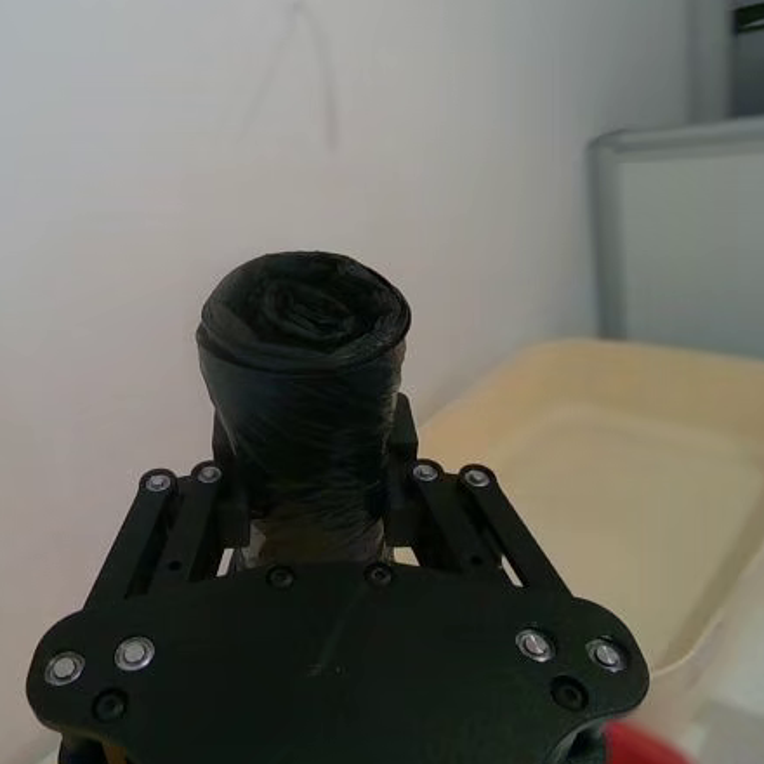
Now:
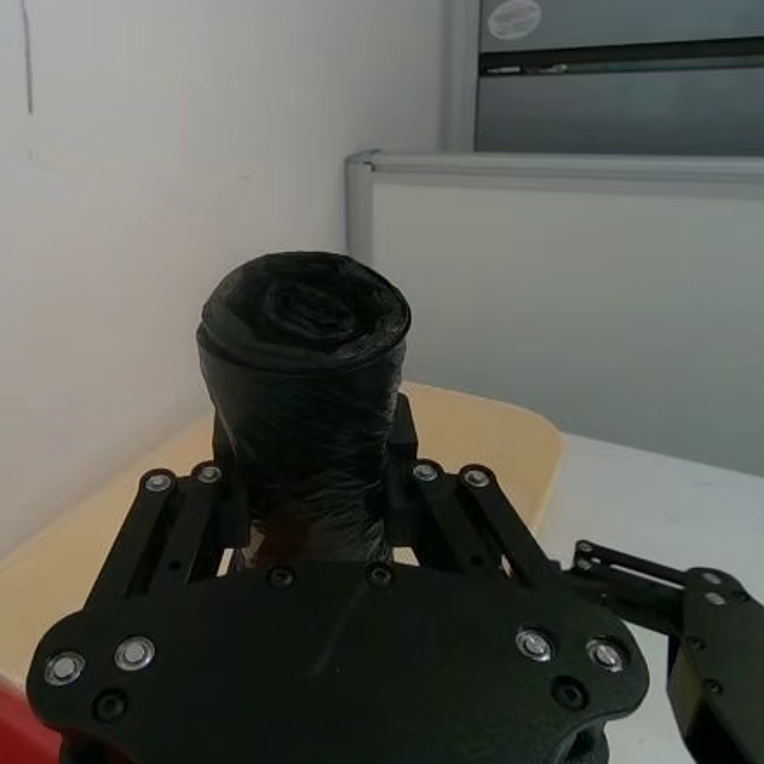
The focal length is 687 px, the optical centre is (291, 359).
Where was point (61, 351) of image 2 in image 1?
hidden
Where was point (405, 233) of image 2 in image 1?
[656, 210]
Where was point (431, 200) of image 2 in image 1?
[683, 175]
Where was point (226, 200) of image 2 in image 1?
[483, 204]
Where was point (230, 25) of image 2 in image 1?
[479, 52]
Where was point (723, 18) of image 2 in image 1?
out of view
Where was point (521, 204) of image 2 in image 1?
out of view
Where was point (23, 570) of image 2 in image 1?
hidden
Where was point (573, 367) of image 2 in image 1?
out of view
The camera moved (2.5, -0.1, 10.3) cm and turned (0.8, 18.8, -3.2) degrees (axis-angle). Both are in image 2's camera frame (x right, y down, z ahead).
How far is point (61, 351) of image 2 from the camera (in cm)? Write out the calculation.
Match in image 1: hidden, so can't triangulate
Depth by eye ≈ 47.2 cm
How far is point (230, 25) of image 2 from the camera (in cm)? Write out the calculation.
Match in image 1: (479, 52)
Lens distortion: small
With the camera's turn undone = (479, 52) rotated by (-0.8, -18.8, 3.2) degrees = (264, 79)
Shift in y = 79 − 25 = 54 px
Pixels from centre = 79 − 359 = -280 px
Depth = (focal length × move down − pixels from centre × move ahead) ÷ shift = (687 × (-0.1) − (-280) × 10.3) ÷ 54 = (-68.7 − (-2884)) ÷ 54 = 2815.3 ÷ 54 = 52.1 cm
